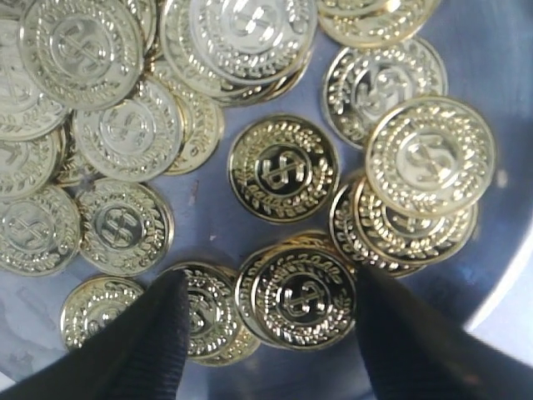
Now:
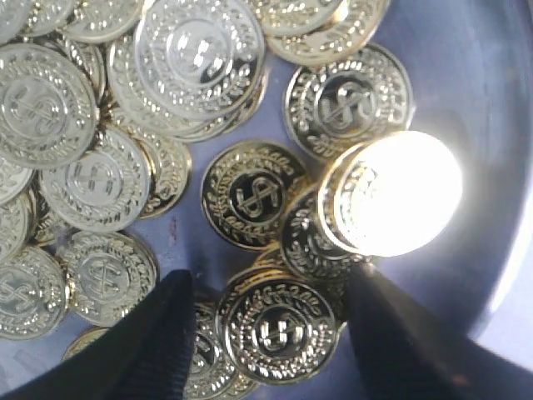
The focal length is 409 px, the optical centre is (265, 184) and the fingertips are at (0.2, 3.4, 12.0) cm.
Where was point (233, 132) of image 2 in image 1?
[269, 104]
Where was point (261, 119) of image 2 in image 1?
[298, 94]
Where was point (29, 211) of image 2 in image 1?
[58, 150]
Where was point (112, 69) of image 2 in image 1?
[165, 22]
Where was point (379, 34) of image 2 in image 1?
[425, 29]
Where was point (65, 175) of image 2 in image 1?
[99, 119]
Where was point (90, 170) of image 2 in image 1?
[125, 118]
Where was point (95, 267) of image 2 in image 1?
[112, 215]
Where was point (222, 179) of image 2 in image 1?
[251, 147]
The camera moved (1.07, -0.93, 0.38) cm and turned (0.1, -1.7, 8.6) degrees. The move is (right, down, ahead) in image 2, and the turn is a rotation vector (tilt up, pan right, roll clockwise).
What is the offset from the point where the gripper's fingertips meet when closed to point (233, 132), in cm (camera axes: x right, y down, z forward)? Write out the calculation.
Match in image 1: (269, 104)
Lens distortion: small
With the camera's turn undone = (269, 104) rotated by (-0.1, 1.7, -8.6) degrees = (269, 104)
Shift in x = 269 - 233 = 36 px
Pixels from centre = 269 - 265 = 4 px
Depth = (focal length * move right - pixels from centre * move ahead) / shift = (409 * 1.07 - 4 * 0.38) / 36 = (437.63 - 1.52) / 36 = 436.11 / 36 = 12.1 cm
Right of the camera = (x - centre x) * depth / focal length = (233 - 265) * 12.1 / 409 = -0.9 cm
Down from the camera = (y - centre y) * depth / focal length = (132 - 184) * 12.1 / 409 = -1.5 cm
From the fingertips = (right, down, depth) - fingertips = (-0.9, -1.5, 12.1) - (0.2, 3.4, 12.0) = (-1.1, -4.9, 0.1) cm
Between the fingers? no
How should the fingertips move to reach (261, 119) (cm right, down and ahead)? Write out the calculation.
Match in image 1: (298, 94)
Lens distortion: small
With the camera's turn undone = (298, 94) rotated by (-0.1, 1.7, -8.6) degrees = (296, 90)
Shift in x = 296 - 261 = 35 px
Pixels from centre = 296 - 265 = 31 px
Depth = (focal length * move right - pixels from centre * move ahead) / shift = (409 * 1.07 - 31 * 0.38) / 35 = (437.63 - 11.78) / 35 = 425.85 / 35 = 12.2 cm
Right of the camera = (x - centre x) * depth / focal length = (261 - 265) * 12.2 / 409 = -0.1 cm
Down from the camera = (y - centre y) * depth / focal length = (119 - 184) * 12.2 / 409 = -1.9 cm
From the fingertips = (right, down, depth) - fingertips = (-0.1, -1.9, 12.2) - (0.2, 3.4, 12.0) = (-0.3, -5.3, 0.2) cm
Between the fingers? no
